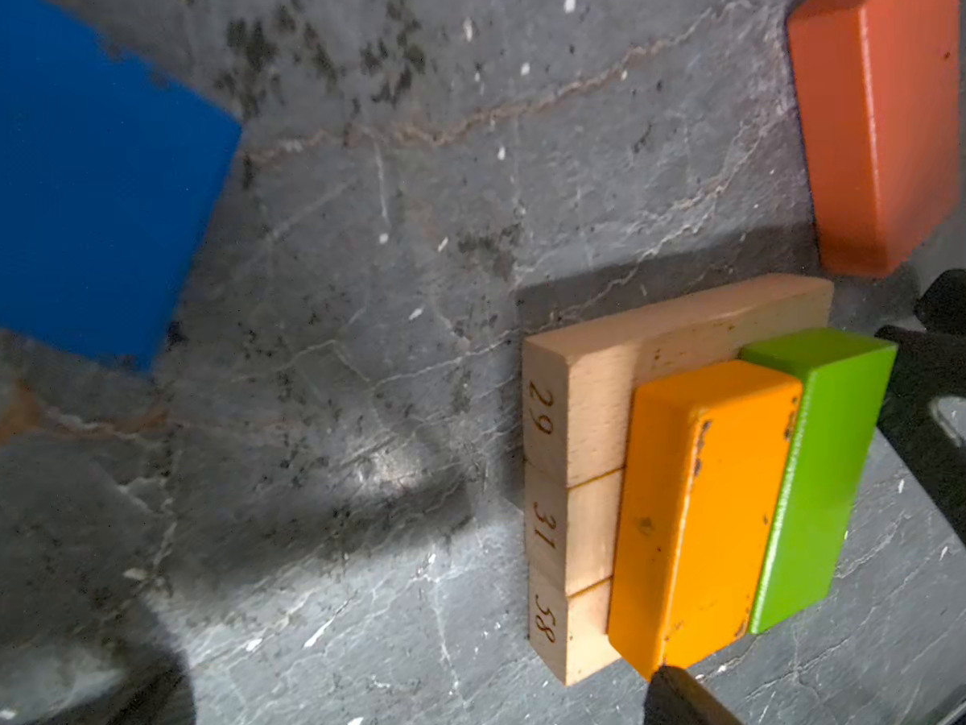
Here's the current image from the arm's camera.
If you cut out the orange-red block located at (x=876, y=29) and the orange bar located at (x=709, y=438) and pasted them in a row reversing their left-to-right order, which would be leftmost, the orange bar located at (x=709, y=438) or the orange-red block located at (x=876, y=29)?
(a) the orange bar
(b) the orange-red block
b
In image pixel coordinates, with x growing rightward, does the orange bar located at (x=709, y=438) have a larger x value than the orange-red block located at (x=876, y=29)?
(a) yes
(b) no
b
